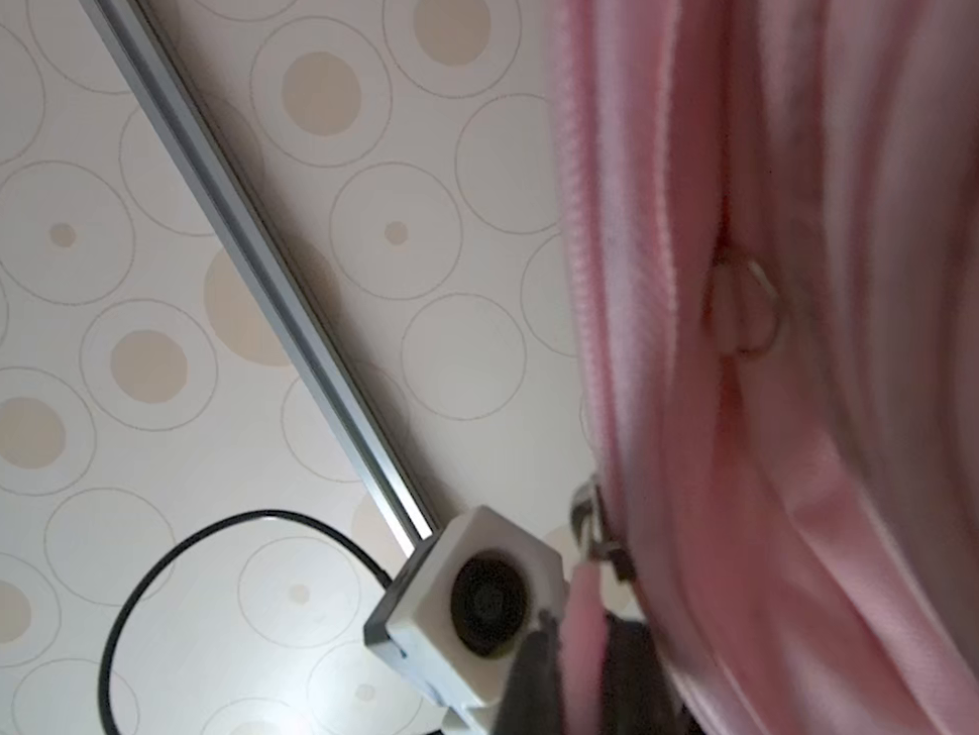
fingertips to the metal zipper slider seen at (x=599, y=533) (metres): 0.030
